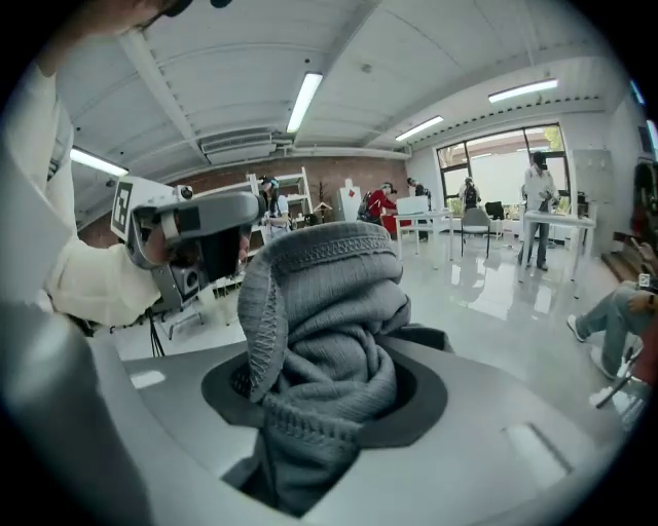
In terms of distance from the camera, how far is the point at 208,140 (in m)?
1.95

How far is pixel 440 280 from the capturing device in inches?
66.73

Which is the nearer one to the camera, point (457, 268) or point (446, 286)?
point (446, 286)

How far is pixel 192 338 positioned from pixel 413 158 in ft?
22.47

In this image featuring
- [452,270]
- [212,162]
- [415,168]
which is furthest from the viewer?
[415,168]

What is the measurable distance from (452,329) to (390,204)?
7.211 feet

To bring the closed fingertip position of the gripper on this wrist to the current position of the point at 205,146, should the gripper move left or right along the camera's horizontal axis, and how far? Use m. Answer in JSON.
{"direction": "left", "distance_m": 2.142}

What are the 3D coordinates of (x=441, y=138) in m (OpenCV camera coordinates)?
(3.265, -3.409, 3.136)

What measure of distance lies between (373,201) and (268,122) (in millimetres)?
2412

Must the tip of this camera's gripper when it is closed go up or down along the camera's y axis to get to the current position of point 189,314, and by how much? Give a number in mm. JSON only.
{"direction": "down", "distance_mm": 857}

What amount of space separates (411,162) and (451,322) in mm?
5376

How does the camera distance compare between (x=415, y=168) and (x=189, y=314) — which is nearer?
(x=189, y=314)

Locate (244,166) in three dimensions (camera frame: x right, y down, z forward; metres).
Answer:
(-1.850, -2.072, 2.990)

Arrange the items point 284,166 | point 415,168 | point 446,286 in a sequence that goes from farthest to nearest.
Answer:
point 415,168, point 284,166, point 446,286

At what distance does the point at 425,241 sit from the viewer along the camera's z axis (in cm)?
352.4

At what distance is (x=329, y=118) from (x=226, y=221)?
3608mm

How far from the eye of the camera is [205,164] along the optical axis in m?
2.58

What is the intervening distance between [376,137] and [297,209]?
2682 mm

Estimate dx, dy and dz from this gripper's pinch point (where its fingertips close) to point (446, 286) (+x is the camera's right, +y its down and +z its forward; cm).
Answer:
(142.6, 27.3, 144.6)

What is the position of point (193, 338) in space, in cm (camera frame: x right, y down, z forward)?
(-156.2, 94.8, 138.9)

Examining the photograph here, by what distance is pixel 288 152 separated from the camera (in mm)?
3058

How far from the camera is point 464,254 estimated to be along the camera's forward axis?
2278 millimetres

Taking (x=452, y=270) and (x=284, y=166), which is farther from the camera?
(x=284, y=166)

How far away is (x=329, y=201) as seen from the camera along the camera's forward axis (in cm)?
389.3

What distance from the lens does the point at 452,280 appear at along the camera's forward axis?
5.311 feet

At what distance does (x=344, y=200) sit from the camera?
133.07 inches

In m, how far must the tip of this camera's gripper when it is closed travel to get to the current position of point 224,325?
2.11
